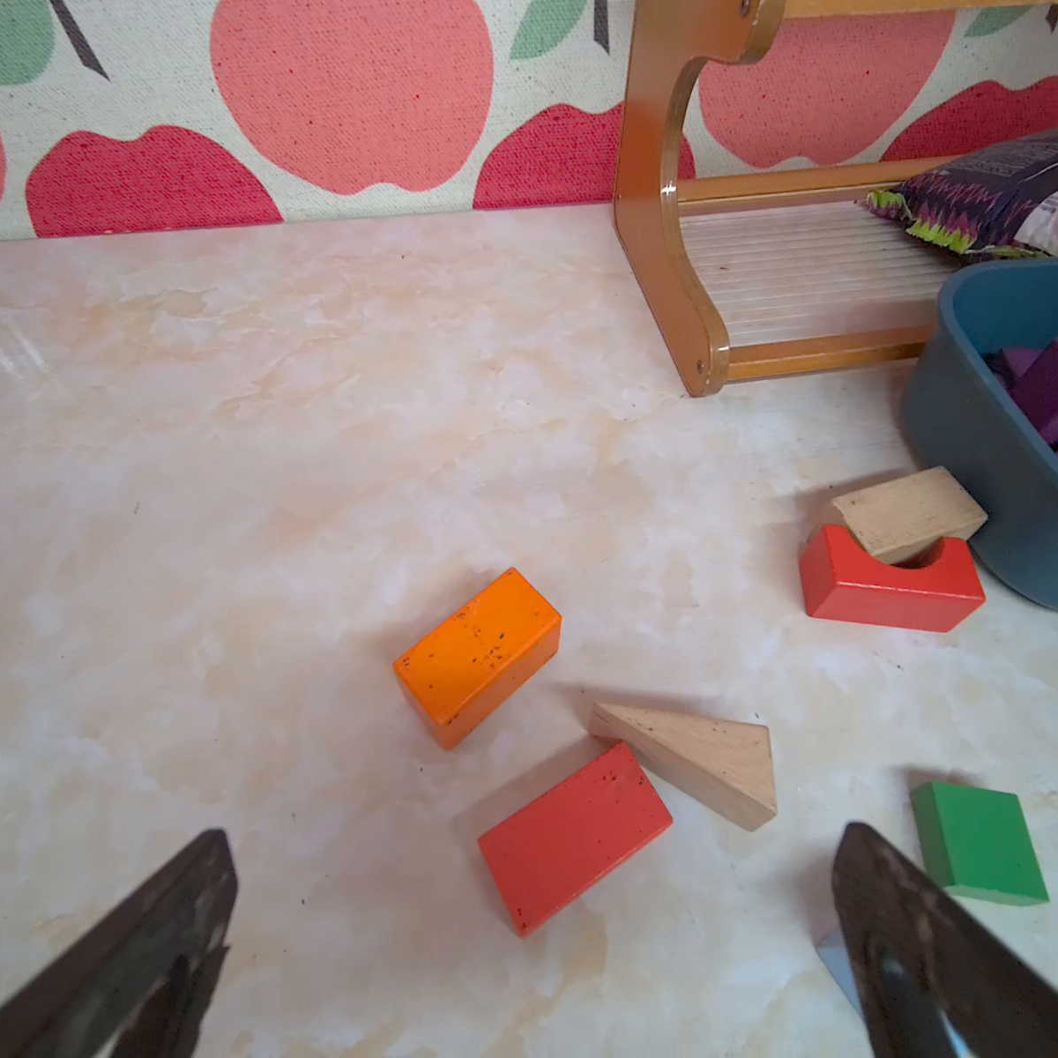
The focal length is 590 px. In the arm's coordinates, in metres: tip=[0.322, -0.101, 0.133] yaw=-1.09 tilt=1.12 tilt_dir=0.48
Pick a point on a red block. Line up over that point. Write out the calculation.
Red block: at (551, 850)
Spot straight below the gripper: (524, 921)
Gap right in the image ≈ 0.008 m
Gap up in the image ≈ 0.018 m
Image right, in the arm's axes = (cos(yaw), sin(yaw)) = (cos(-1.09), sin(-1.09)) = (0.462, -0.887)
Image up, in the arm's axes = (-sin(yaw), cos(yaw)) = (0.887, 0.462)
Move = gap right · image right + gap up · image up = 0.008 · (0.462, -0.887) + 0.018 · (0.887, 0.462) = (0.020, 0.001) m
Goal = tip + move = (0.322, -0.101) + (0.020, 0.001) = (0.342, -0.100) m
Length of the move = √(0.020² + 0.001²) = 0.02002 m
Lined up before moving (within 0.02 m)? 0.02002 ≥ 0.02, so no
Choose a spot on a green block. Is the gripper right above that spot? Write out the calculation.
Green block: at (974, 835)
Spot straight below the gripper: (524, 921)
Gap right in the image ≈ 0.148 m
Gap up in the image ≈ 0.023 m
Image right, in the arm's axes = (cos(yaw), sin(yaw)) = (cos(-1.09), sin(-1.09)) = (0.462, -0.887)
Image up, in the arm's axes = (-sin(yaw), cos(yaw)) = (0.887, 0.462)
Move = gap right · image right + gap up · image up = 0.148 · (0.462, -0.887) + 0.023 · (0.887, 0.462) = (0.089, -0.121) m
Goal = tip + move = (0.322, -0.101) + (0.089, -0.121) = (0.411, -0.222) m
Length of the move = √(0.089² + (-0.121)²) = 0.150 m
Lined up (within 0.02 m)? 0.150 ≥ 0.02, so no
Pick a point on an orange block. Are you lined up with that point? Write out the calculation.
Orange block: at (493, 644)
Spot straight below the gripper: (524, 921)
Gap right in the image ≈ -0.012 m
Gap up in the image ≈ 0.079 m
Image right, in the arm's axes = (cos(yaw), sin(yaw)) = (cos(-1.09), sin(-1.09)) = (0.462, -0.887)
Image up, in the arm's axes = (-sin(yaw), cos(yaw)) = (0.887, 0.462)
Move = gap right · image right + gap up · image up = -0.012 · (0.462, -0.887) + 0.079 · (0.887, 0.462) = (0.065, 0.047) m
Goal = tip + move = (0.322, -0.101) + (0.065, 0.047) = (0.387, -0.054) m
Length of the move = √(0.065² + 0.047²) = 0.080 m
Lined up (within 0.02 m)? 0.080 ≥ 0.02, so no
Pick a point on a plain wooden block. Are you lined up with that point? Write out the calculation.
Plain wooden block: at (898, 516)
Spot straight below the gripper: (524, 921)
Gap right in the image ≈ 0.157 m
Gap up in the image ≈ 0.135 m
Image right, in the arm's axes = (cos(yaw), sin(yaw)) = (cos(-1.09), sin(-1.09)) = (0.462, -0.887)
Image up, in the arm's axes = (-sin(yaw), cos(yaw)) = (0.887, 0.462)
Move = gap right · image right + gap up · image up = 0.157 · (0.462, -0.887) + 0.135 · (0.887, 0.462) = (0.192, -0.077) m
Goal = tip + move = (0.322, -0.101) + (0.192, -0.077) = (0.514, -0.178) m
Length of the move = √(0.192² + (-0.077)²) = 0.207 m
Lined up (within 0.02 m)? 0.207 ≥ 0.02, so no
